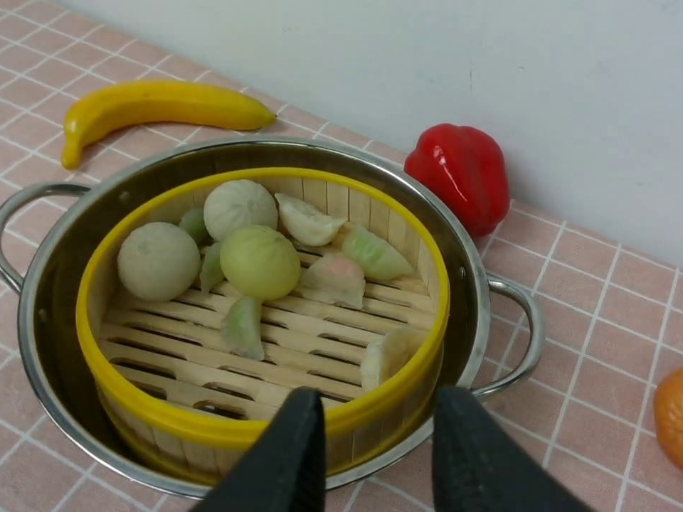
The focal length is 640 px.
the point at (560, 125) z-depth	0.523 metres.
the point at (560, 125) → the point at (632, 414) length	0.233 metres.
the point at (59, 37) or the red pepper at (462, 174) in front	The red pepper at (462, 174).
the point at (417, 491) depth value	0.392 metres.
